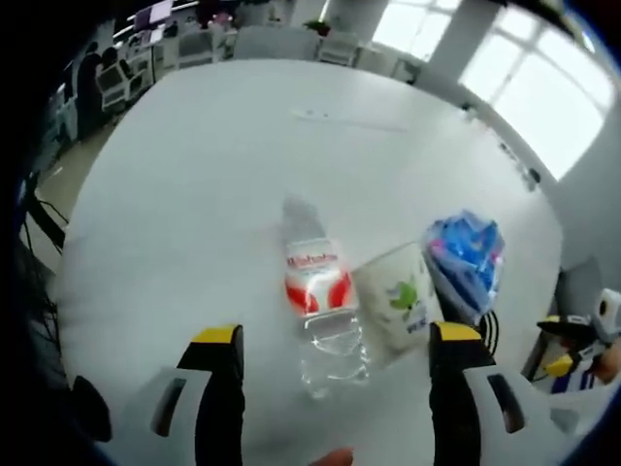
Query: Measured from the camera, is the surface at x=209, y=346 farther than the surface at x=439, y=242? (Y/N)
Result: N
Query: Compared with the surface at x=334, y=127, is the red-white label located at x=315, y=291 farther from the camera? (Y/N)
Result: N
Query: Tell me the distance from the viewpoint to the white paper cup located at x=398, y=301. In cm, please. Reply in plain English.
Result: From the viewpoint of this photo, the white paper cup located at x=398, y=301 is 14.7 cm away.
